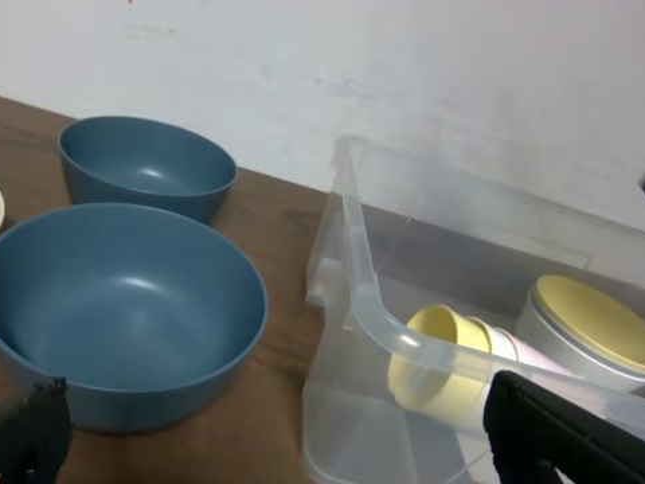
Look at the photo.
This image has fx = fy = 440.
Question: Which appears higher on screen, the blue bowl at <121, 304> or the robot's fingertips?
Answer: the blue bowl at <121, 304>

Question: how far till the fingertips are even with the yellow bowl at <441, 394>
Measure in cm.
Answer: 6.9

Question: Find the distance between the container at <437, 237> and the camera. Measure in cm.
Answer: 43.6

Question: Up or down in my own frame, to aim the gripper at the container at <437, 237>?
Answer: down

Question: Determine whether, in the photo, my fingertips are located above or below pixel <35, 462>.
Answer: above

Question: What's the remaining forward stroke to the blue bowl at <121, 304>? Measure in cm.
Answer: 19.9

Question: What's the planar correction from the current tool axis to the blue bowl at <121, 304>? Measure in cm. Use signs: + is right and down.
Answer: [-10.9, 11.1]

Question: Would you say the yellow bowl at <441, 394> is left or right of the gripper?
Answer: right

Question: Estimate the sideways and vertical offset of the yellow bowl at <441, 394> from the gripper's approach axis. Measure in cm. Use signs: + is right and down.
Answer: [7.5, 6.9]

